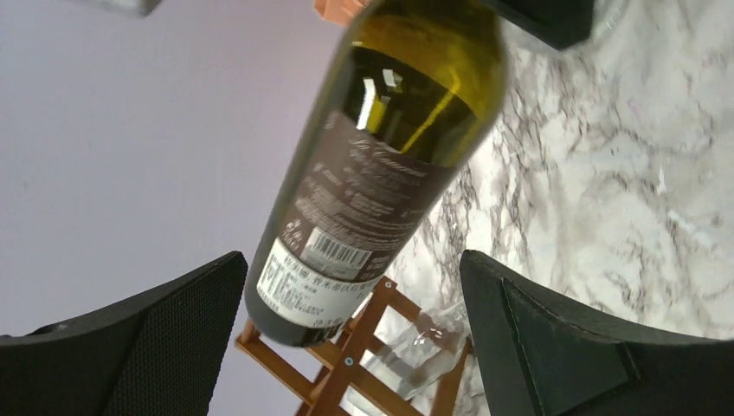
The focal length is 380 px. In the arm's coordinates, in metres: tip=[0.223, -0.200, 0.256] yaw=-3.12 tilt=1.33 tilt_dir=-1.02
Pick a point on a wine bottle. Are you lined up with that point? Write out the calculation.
Wine bottle: pixel (406, 110)
Going straight down, the gripper lands at: (675, 258)
Gap right in the picture ≈ 0.029 m (measured in the arm's xy plane; from this camera angle, the point appears left of the landing spot)
Gap up in the picture ≈ 0.053 m
Picture right, in the arm's axes = (cos(yaw), sin(yaw)) = (cos(-3.12), sin(-3.12)) = (-1.000, -0.022)
Picture up, in the arm's axes = (-sin(yaw), cos(yaw)) = (0.022, -1.000)
Move = gap right × picture right + gap up × picture up = 0.029 × (-1.000, -0.022) + 0.053 × (0.022, -1.000) = (-0.028, -0.054) m
Target = tip + move = (0.223, -0.200) + (-0.028, -0.054) = (0.195, -0.254) m
Distance to move = √((-0.028)² + (-0.054)²) = 0.061 m
Lined up (within 0.02 m)? 0.061 ≥ 0.02, so no
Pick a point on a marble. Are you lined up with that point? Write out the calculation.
Marble: pixel (589, 195)
Going straight down, the gripper lands at: (675, 258)
Gap right in the picture ≈ -0.056 m
Gap up in the picture ≈ 0.053 m
Picture right, in the arm's axes = (cos(yaw), sin(yaw)) = (cos(-3.12), sin(-3.12)) = (-1.000, -0.022)
Picture up, in the arm's axes = (-sin(yaw), cos(yaw)) = (0.022, -1.000)
Move = gap right × picture right + gap up × picture up = -0.056 × (-1.000, -0.022) + 0.053 × (0.022, -1.000) = (0.057, -0.052) m
Target = tip + move = (0.223, -0.200) + (0.057, -0.052) = (0.280, -0.252) m
Distance to move = √(0.057² + (-0.052)²) = 0.077 m
Lined up (within 0.02 m)? 0.077 ≥ 0.02, so no
